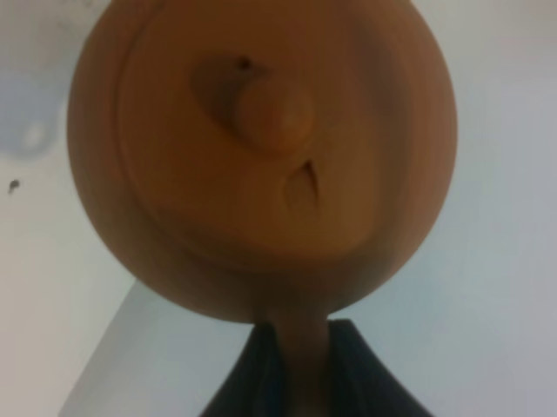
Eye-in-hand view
The estimated depth of the surface at (354, 398) from the camera is 84 mm.
The surface at (463, 54) and the surface at (11, 62) differ in depth, and the closer of them is the surface at (11, 62).
The estimated depth of the surface at (50, 307) from the camera is 320 mm.
Relative to the camera, the surface at (134, 312) sits at a depth of 396 mm.
Relative to the camera, the surface at (149, 313) sits at a depth of 403 mm.
